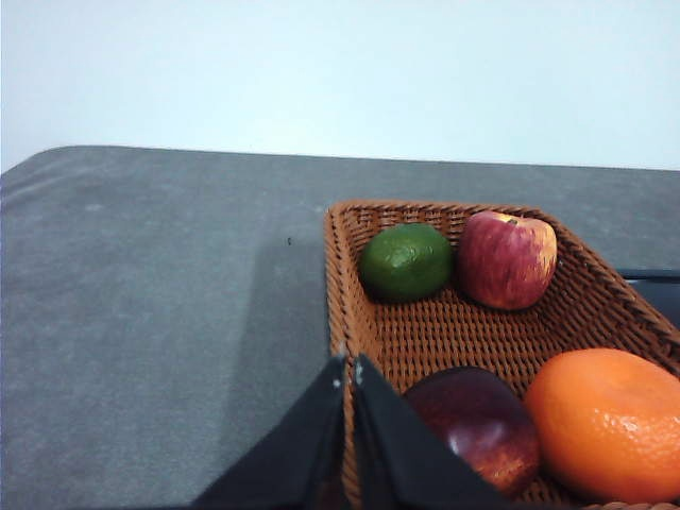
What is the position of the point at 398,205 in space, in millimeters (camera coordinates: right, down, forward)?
(39, -42, 411)

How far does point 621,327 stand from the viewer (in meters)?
0.301

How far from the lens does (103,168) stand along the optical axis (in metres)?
0.625

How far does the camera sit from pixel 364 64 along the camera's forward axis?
0.678 m

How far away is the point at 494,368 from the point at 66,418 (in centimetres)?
25.7

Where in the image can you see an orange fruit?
[606, 422]

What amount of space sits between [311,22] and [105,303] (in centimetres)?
46.4

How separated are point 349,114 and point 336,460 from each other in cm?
66.0

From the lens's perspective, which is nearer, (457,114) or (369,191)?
(369,191)

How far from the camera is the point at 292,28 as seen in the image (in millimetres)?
649

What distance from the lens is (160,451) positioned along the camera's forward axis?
0.840 ft

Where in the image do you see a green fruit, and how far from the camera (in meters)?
(406,262), 0.342 meters

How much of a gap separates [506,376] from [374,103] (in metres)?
0.500

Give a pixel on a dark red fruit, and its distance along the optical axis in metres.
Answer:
[478,422], 0.199 metres

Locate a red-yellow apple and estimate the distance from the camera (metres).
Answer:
[507, 258], 0.336 metres

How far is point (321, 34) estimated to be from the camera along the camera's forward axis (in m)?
0.655

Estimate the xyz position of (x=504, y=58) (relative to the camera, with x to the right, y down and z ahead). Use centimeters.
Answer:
(21.4, -27.7, 68.9)

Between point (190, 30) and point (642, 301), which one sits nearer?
point (642, 301)

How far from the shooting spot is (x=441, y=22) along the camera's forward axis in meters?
0.659

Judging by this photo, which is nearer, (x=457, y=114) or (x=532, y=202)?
(x=532, y=202)

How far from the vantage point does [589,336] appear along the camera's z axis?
320mm
